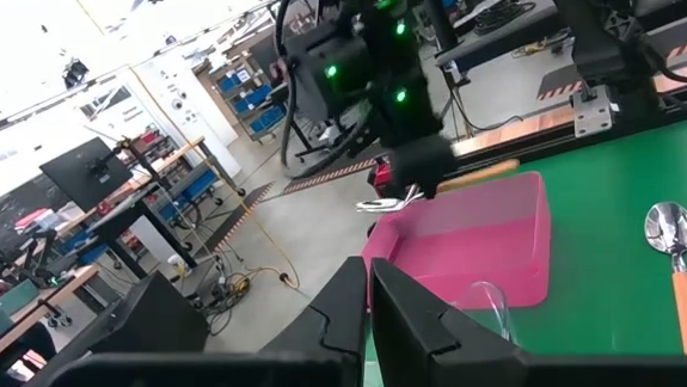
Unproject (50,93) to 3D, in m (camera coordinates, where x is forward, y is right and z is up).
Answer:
(4.178, -3.243, 1.106)

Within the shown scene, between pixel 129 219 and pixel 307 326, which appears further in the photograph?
pixel 129 219

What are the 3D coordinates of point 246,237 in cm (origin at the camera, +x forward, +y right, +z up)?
(381.7, -96.6, -43.5)

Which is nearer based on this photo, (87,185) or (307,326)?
(307,326)

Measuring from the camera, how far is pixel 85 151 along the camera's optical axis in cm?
283.6

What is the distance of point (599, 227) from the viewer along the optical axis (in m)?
0.467

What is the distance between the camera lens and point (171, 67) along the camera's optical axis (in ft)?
16.751

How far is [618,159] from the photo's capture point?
55.0 centimetres

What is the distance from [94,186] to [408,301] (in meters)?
3.266

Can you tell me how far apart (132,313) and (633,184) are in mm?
2316

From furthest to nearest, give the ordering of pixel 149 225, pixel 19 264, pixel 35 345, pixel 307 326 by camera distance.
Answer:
pixel 149 225 > pixel 19 264 > pixel 35 345 > pixel 307 326

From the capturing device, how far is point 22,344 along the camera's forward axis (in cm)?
216.5

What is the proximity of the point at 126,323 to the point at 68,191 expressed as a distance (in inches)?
44.83

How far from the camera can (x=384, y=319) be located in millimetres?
85

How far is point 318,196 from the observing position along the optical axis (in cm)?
371.5

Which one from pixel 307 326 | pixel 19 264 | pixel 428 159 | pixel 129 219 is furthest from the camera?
pixel 129 219

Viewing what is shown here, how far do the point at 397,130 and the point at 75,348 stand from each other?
249.1 cm

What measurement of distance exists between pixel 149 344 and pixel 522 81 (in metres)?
3.368

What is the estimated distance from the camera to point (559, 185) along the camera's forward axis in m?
0.572

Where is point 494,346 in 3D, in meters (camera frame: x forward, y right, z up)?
(0.060, 0.023, -0.024)

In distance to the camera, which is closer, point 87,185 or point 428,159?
point 428,159

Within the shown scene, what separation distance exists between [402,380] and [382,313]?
0.016 meters

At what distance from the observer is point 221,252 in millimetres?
3749
